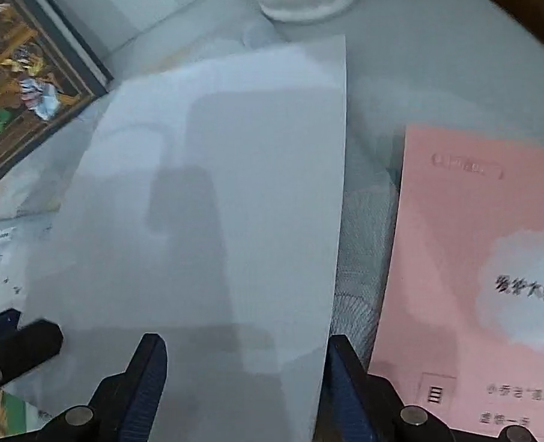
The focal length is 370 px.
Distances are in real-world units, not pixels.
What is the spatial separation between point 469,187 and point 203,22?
0.789 ft

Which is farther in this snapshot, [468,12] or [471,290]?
[468,12]

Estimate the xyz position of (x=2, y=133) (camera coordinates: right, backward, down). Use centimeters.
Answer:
(-23.5, -25.8, -8.4)

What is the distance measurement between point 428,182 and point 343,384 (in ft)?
0.316

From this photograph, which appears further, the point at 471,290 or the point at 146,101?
the point at 146,101

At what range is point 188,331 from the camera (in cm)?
14.4

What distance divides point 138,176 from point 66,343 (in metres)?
0.098

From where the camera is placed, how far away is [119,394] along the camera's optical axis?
0.253 ft

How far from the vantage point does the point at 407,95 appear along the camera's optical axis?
179 mm

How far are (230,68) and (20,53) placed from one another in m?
0.172

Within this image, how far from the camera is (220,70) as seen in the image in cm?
22.4

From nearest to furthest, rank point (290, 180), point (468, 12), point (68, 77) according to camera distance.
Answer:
point (290, 180) < point (468, 12) < point (68, 77)

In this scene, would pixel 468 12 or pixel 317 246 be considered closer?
pixel 317 246

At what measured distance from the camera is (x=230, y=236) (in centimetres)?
16.1

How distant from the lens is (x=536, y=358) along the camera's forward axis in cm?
10.6

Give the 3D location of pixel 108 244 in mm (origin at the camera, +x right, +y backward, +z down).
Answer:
(-83, -176, 11)

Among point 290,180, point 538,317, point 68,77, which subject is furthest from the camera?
point 68,77

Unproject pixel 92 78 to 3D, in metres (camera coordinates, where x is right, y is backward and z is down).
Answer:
(-0.141, -0.258, -0.118)

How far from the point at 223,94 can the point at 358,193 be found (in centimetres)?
10.3

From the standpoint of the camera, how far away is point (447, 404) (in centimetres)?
11.0

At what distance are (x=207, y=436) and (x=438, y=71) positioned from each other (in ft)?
0.698

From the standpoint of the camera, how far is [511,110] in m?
0.158

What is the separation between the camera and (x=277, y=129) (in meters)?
0.184
